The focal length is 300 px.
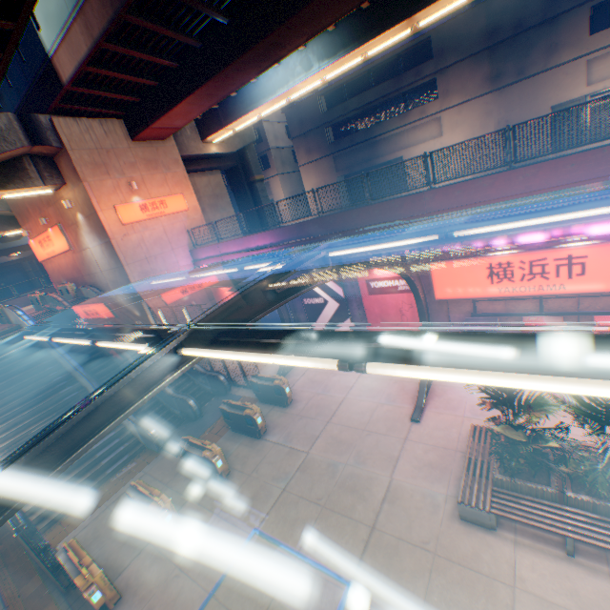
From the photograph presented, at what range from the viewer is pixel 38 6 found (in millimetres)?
11898

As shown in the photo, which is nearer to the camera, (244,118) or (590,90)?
(244,118)

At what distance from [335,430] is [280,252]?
6.85 metres

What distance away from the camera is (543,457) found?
7031 millimetres

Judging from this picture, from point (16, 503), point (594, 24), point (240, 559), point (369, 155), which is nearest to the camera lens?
point (16, 503)

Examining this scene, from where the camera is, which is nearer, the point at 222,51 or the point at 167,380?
the point at 167,380

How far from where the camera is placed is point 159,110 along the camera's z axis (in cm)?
1545

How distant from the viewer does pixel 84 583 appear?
7.23 metres

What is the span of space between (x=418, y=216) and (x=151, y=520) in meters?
13.9

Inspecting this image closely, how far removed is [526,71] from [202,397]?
32251 mm

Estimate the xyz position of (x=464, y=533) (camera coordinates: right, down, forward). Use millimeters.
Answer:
(3721, 5321, 7109)

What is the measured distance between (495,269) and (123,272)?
1824 centimetres

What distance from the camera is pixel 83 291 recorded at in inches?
802

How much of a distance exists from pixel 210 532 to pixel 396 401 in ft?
24.8

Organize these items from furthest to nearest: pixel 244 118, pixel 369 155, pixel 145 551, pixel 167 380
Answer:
pixel 369 155, pixel 244 118, pixel 145 551, pixel 167 380

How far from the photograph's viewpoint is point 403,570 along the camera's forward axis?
22.2ft

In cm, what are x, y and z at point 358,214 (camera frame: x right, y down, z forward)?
(229, -382, 1295)

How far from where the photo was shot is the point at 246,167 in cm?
2639

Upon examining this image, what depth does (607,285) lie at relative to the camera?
9.34 meters

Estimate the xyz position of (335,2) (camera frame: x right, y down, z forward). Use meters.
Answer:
(1.05, -10.23, 10.31)

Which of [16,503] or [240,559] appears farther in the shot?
[240,559]

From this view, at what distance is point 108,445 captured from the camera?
13.2m

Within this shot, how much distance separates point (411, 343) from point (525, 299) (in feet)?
37.4
